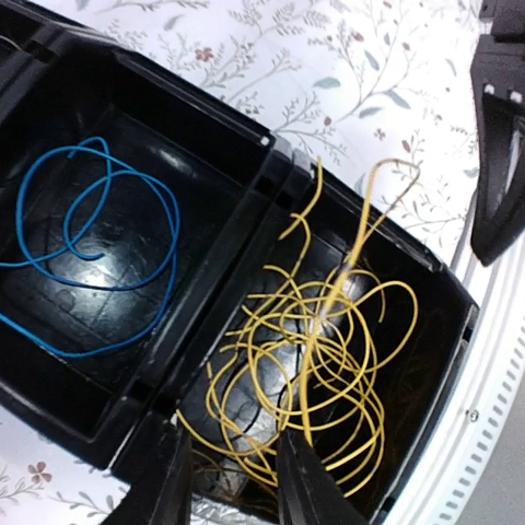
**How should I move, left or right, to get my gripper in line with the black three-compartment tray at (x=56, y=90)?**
That's left.

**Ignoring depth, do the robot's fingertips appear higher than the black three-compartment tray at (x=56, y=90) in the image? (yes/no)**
No.

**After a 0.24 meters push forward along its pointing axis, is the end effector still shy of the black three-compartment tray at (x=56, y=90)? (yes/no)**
no

